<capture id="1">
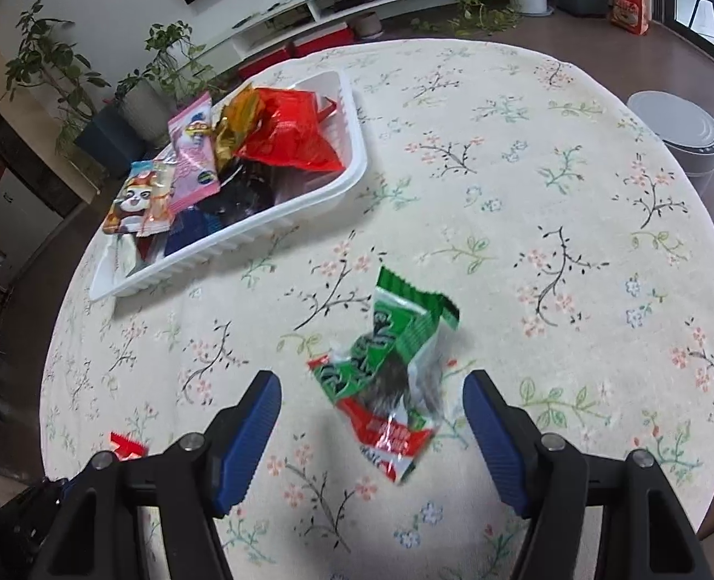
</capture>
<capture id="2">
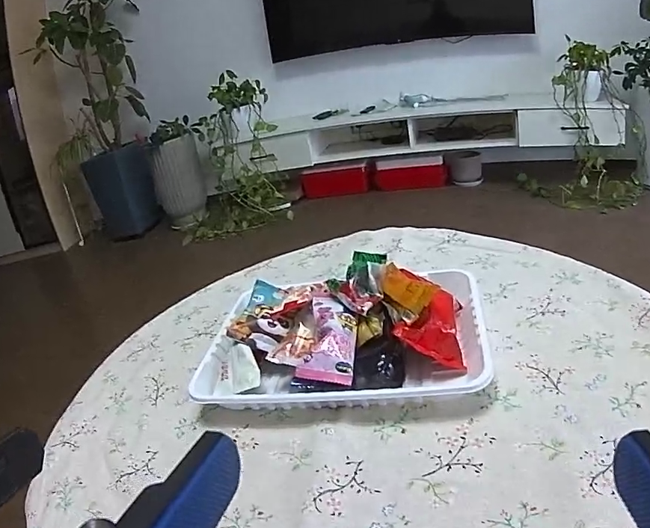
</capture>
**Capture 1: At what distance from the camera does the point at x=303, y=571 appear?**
approx. 112 millimeters

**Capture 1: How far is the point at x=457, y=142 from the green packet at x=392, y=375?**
approx. 166 millimeters

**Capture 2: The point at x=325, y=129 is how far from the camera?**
approx. 2189 millimeters

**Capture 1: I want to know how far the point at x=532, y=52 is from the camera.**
approx. 235 millimeters

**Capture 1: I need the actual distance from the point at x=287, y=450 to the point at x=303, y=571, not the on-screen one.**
approx. 63 millimeters

